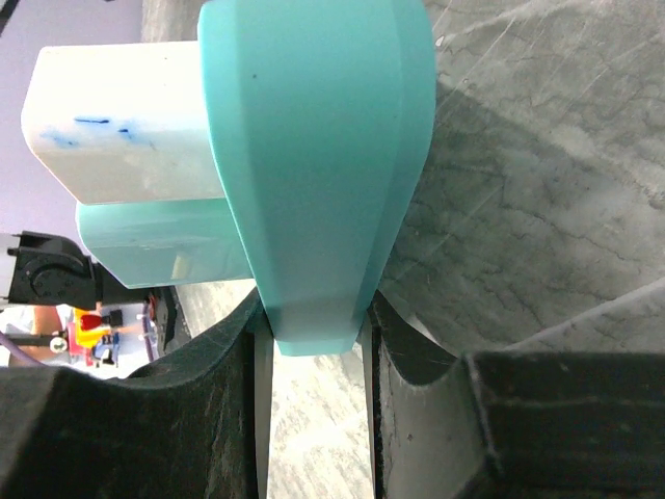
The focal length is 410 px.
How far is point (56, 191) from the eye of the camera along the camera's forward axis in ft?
2.255

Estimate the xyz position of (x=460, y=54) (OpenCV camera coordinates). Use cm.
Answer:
(3.9, -6.2, 13.1)

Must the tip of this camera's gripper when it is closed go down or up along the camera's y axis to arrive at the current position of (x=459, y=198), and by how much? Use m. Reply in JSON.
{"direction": "up", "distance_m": 0.033}

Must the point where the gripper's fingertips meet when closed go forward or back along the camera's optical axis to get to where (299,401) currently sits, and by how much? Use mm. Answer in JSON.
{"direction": "forward", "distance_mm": 79}

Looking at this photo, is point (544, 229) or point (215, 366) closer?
point (215, 366)

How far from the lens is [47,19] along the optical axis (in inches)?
21.42

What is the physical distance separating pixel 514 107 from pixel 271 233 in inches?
3.34

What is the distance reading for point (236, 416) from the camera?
0.092 metres

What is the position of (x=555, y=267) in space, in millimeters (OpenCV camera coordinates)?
(58, 6, 109)

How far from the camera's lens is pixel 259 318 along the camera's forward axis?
12.0 centimetres

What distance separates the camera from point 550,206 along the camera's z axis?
0.109m

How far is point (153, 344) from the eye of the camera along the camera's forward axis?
1.802 ft

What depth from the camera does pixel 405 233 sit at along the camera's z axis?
155 millimetres

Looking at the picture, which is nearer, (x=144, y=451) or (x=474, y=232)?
(x=144, y=451)

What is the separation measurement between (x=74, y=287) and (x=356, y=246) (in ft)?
1.547

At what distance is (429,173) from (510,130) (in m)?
0.033

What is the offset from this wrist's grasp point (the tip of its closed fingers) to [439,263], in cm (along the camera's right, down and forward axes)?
(3.7, -1.1, -0.8)

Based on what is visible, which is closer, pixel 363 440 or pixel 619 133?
pixel 619 133

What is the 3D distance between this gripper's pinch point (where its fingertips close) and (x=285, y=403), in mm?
125

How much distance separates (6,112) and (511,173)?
0.730 meters

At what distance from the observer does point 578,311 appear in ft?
0.342

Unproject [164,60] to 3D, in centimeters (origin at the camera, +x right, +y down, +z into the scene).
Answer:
(-3.4, -3.6, 7.8)

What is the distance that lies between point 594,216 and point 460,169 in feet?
0.145

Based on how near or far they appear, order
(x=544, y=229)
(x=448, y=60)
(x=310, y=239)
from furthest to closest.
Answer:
1. (x=448, y=60)
2. (x=544, y=229)
3. (x=310, y=239)

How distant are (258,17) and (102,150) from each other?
1.68 inches

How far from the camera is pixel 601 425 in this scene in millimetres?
30

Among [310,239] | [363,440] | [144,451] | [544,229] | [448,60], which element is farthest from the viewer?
[363,440]
